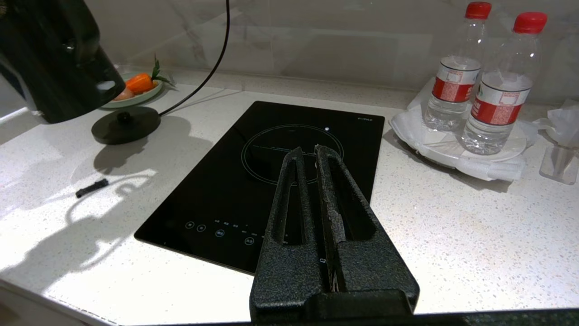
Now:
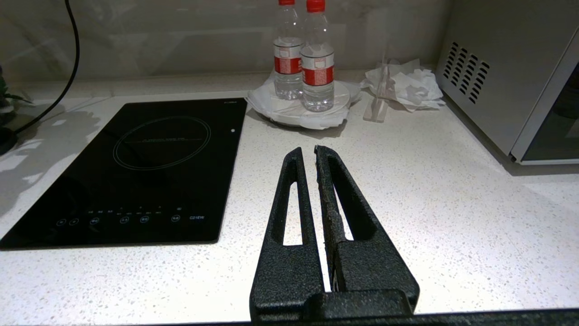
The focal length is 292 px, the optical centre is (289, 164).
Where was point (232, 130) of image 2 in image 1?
[368, 155]
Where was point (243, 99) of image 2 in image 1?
[381, 119]
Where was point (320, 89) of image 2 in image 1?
[493, 129]
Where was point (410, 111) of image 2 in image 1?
out of view
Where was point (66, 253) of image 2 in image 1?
[192, 263]
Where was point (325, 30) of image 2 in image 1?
[530, 56]
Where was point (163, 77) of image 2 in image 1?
[295, 78]
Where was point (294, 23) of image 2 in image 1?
[478, 41]
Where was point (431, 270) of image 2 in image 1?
out of view
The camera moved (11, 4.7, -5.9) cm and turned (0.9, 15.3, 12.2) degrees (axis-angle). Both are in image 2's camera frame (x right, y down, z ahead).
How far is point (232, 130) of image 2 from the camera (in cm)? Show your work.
Same point in image 1: (368, 155)
Lens distortion: small
With the camera's turn undone = (368, 155) rotated by (-0.9, -15.3, -12.2) degrees = (286, 152)
Parallax in x = 286 - 232 = 54 px
Pixels from centre = 286 - 289 = -3 px
Depth = (focal length · move right - pixels from centre · move ahead) / parallax = (292 · 11 - (-3) · (-5.9)) / 54 = (3212 - 17.7) / 54 = 3194.3 / 54 = 59.2 cm
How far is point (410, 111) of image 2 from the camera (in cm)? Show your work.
Same point in image 1: out of view, so can't triangulate
Estimated depth ≈ 63.2 cm
